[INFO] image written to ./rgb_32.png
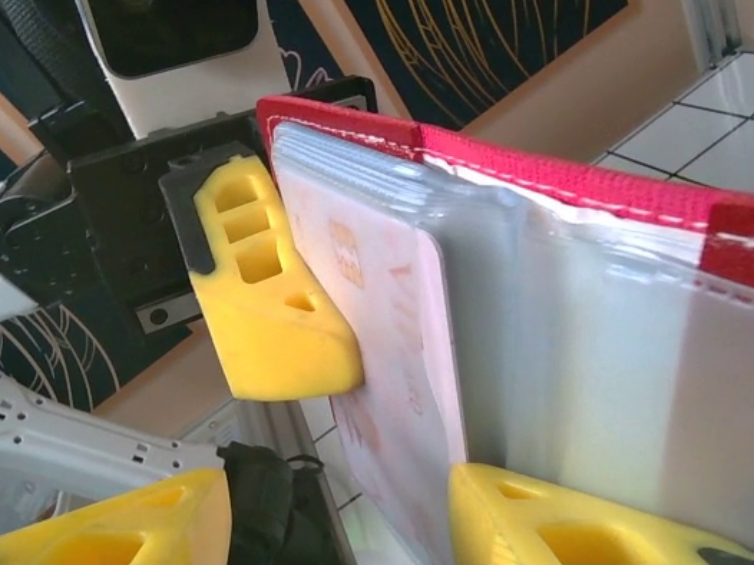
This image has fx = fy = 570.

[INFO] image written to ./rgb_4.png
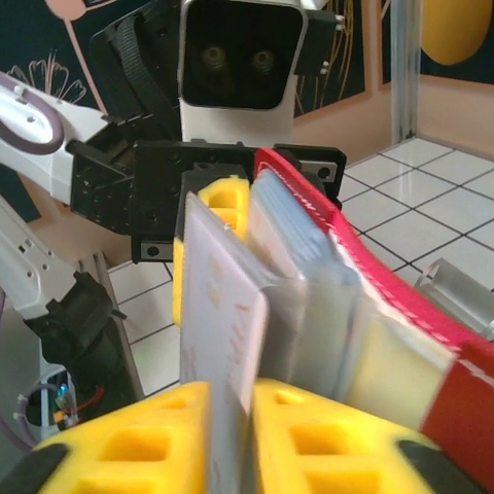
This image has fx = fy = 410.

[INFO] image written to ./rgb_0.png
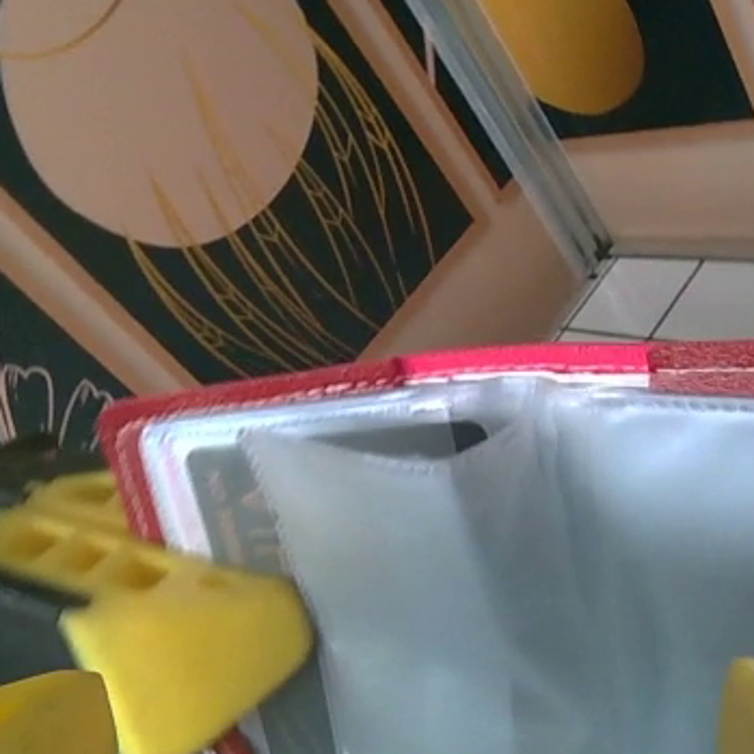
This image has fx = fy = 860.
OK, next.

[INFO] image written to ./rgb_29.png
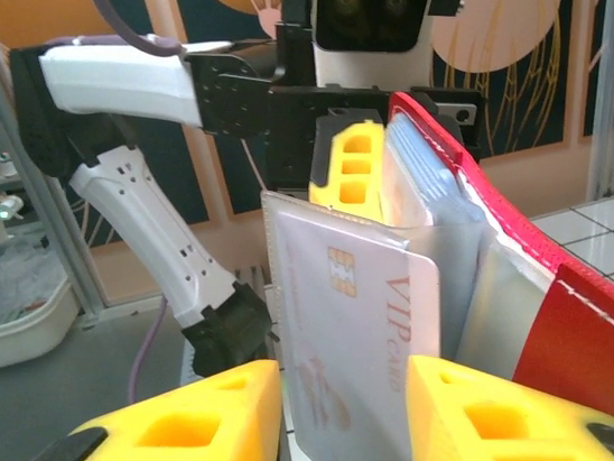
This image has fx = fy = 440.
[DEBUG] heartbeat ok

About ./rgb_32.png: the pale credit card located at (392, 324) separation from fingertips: 29 millimetres
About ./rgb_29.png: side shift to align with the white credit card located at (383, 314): Right 9 millimetres
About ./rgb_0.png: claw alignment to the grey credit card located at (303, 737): Left 19 millimetres, down 55 millimetres
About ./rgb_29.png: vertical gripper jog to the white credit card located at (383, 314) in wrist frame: Up 11 millimetres
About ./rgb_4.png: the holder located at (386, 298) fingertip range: 44 millimetres
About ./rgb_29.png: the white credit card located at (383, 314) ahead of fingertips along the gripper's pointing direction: 9 millimetres
